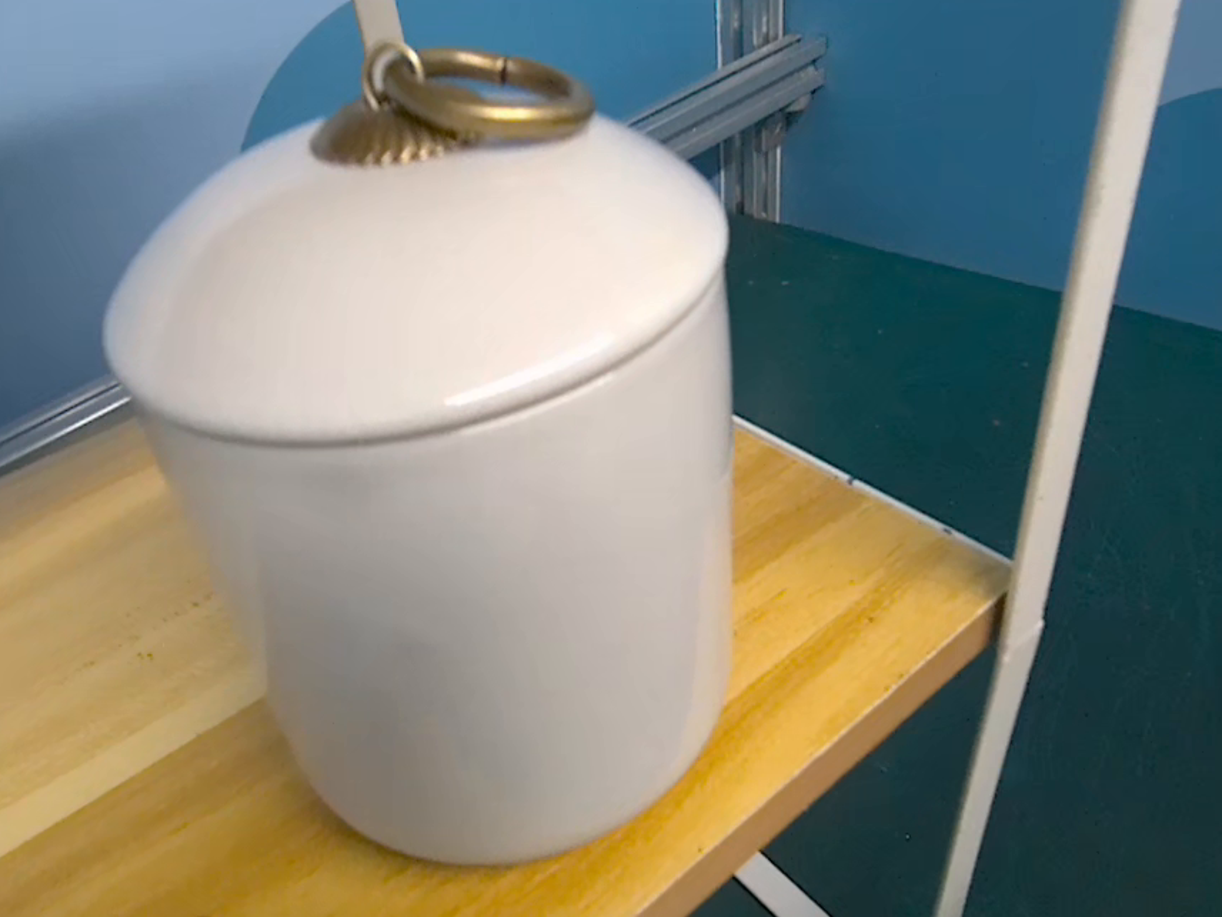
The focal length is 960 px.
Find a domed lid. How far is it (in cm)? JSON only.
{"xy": [340, 300], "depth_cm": 9.3}
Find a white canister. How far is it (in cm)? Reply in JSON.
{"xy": [416, 354], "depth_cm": 9.0}
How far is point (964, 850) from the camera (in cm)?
21.9
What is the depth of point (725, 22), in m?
0.668
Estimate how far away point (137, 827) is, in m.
0.157
